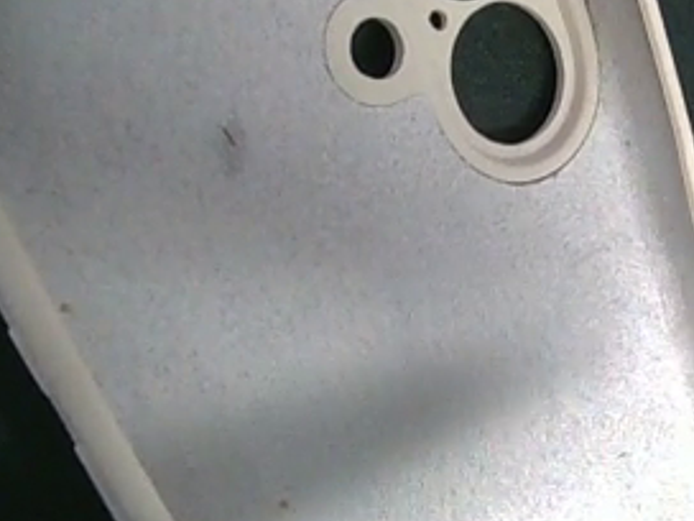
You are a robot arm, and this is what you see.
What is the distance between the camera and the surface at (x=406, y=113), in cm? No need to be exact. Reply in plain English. From the lens, the surface at (x=406, y=113) is about 11cm away.
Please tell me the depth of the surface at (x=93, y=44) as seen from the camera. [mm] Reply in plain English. The surface at (x=93, y=44) has a depth from the camera of 96mm.
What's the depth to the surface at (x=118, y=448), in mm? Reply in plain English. From the lens, the surface at (x=118, y=448) is about 92mm away.
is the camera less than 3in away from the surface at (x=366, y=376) No
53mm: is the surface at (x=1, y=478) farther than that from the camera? Yes
